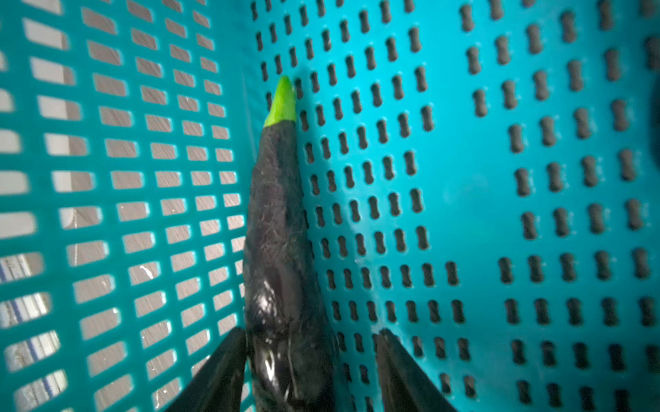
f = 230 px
With the camera turning rightward, would whatever is at the centre of the current view leave the shot earlier or later than the teal basket at (463, 178)?
earlier
If the teal basket at (463, 178) swapped spots with whatever lies at the centre of the frame, would the teal basket at (463, 178) head left or right?
left
